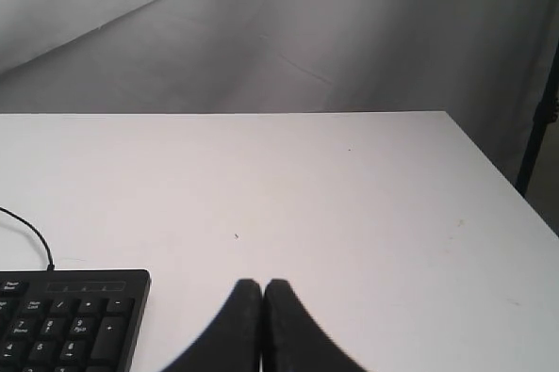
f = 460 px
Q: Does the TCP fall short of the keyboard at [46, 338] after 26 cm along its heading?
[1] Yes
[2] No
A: 2
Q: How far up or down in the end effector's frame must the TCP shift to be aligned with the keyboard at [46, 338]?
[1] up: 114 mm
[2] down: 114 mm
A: 2
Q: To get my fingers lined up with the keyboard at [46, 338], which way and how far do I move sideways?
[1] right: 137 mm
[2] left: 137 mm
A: 2
